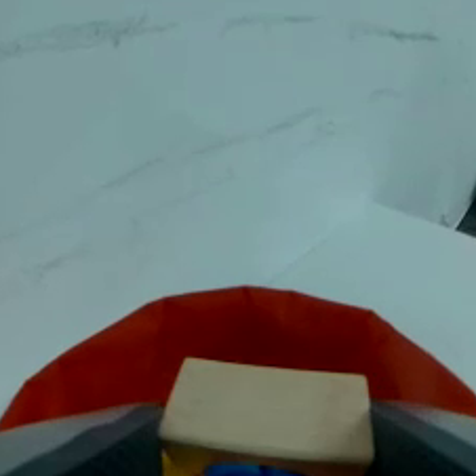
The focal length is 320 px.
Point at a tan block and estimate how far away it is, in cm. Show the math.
Location: (264, 407)
Edges: (264, 463), (273, 366)
Apparent size = sqrt((273 - 264)^2 + (463 - 366)^2) = 97 px
True size: about 2.8 cm
Depth = focal length * true size / apparent size = 320 * 2.8 / 97 = 9.2 cm
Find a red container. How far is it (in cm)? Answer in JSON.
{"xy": [241, 327], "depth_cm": 13.8}
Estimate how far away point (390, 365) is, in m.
0.127
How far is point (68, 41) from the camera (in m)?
0.137
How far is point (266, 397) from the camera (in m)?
0.090
